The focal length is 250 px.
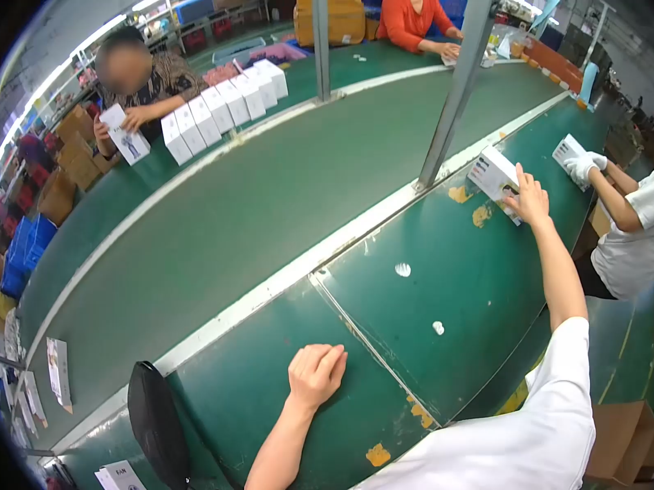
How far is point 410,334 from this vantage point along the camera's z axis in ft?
1.43

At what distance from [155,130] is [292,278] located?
841 millimetres

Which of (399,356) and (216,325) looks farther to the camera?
(216,325)

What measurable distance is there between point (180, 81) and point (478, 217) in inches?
44.23

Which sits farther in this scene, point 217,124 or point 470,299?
point 217,124

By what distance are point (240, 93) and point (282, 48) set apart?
6.248ft

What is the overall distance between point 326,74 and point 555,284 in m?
0.79

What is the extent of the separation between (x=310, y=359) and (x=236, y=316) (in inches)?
7.77

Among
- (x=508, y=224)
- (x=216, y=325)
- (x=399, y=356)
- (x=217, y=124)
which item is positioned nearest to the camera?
(x=399, y=356)

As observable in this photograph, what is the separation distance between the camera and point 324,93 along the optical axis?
70.4cm

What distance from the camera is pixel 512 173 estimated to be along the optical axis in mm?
468

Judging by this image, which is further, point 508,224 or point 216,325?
point 508,224

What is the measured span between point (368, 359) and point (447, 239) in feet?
0.99

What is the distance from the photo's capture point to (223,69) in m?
1.70

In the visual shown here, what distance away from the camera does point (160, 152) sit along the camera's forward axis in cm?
73.6

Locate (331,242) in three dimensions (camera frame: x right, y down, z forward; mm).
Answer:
(10, -5, 519)

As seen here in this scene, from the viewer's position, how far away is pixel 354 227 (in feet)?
1.75

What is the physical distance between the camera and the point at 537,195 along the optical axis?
0.41m

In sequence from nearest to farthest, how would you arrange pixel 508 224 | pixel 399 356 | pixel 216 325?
pixel 399 356
pixel 216 325
pixel 508 224

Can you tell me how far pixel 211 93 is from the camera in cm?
67.2

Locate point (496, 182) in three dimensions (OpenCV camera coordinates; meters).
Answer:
(0.412, -0.160, 0.505)

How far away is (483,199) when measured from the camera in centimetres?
54.9

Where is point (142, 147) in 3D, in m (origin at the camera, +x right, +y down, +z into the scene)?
(-0.709, -0.370, 0.713)
